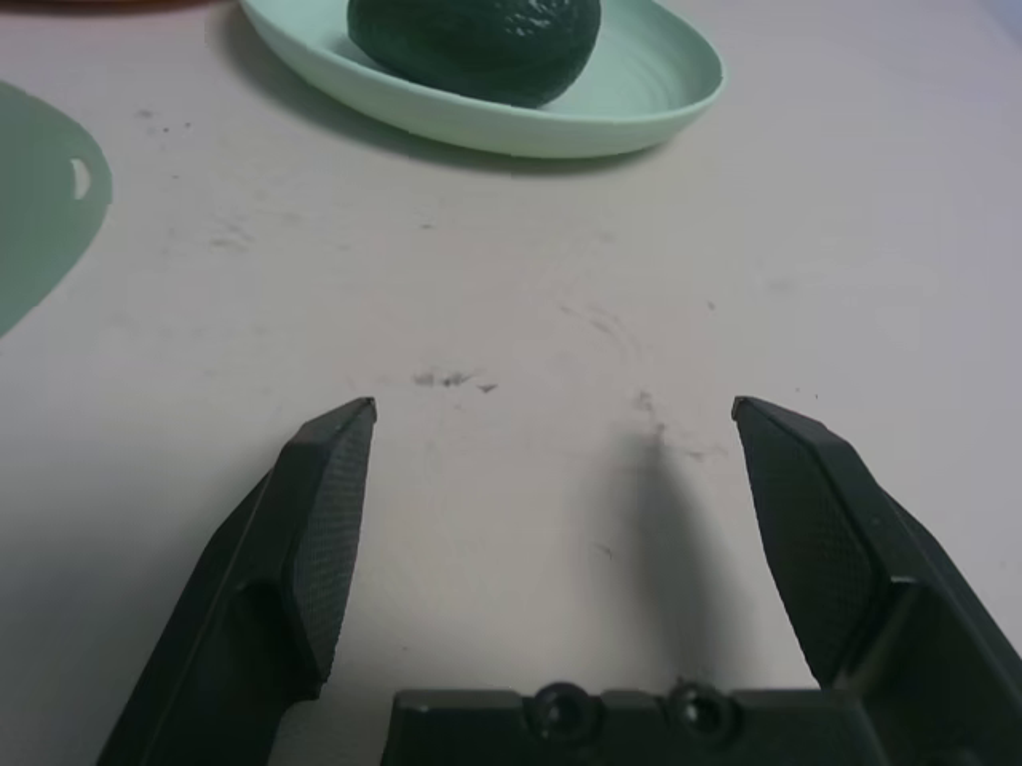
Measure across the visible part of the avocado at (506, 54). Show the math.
True span ≈ 7.7 cm
Edges: (366, 54), (590, 54)
Span in pixels = 590 - 366 = 224 px
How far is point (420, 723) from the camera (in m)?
0.060
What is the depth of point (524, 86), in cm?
20.1
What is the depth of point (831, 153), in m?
0.272
